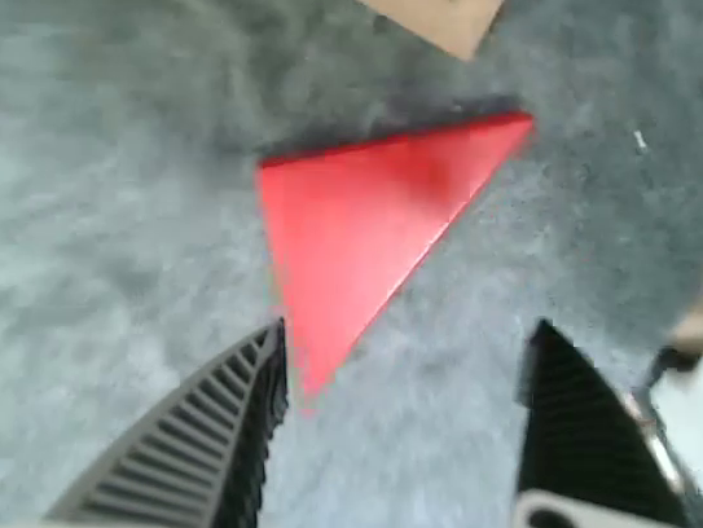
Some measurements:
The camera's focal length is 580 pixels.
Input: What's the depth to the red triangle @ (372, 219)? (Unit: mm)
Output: 147
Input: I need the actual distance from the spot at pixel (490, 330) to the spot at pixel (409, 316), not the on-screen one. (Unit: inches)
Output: 1.0
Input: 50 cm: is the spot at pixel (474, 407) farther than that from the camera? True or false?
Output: False
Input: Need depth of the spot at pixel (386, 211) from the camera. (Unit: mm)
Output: 147
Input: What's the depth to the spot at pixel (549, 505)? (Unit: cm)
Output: 7.5
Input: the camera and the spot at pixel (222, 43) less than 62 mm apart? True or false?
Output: False
